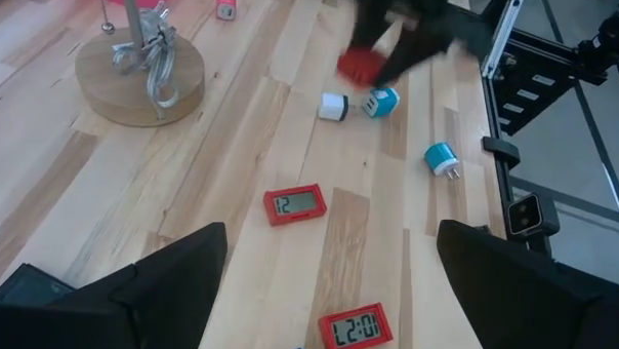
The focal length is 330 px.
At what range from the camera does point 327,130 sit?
1.483 feet

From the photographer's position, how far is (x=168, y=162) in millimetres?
369

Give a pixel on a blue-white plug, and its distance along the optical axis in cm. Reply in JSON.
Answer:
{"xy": [380, 103], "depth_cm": 46.7}

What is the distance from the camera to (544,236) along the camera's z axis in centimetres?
38.8

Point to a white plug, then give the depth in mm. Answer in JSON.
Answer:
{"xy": [333, 106], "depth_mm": 444}

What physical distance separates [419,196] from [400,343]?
181mm

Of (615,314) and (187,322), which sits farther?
(187,322)

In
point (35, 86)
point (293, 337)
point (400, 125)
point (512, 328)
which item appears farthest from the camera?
point (400, 125)

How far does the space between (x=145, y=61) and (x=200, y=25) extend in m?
0.191

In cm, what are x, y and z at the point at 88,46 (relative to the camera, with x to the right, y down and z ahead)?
(-26.1, -15.1, 38.8)

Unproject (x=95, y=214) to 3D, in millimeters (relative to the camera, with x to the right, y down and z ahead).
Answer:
(-208, 39, 319)

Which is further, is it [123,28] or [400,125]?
[400,125]

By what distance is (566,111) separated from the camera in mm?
2255

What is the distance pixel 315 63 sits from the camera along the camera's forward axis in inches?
20.67

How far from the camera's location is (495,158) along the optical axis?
505mm

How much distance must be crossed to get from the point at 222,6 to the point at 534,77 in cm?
65.3

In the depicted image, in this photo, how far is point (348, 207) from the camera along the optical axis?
394mm

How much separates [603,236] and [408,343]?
6.353 feet

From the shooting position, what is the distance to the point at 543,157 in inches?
75.25
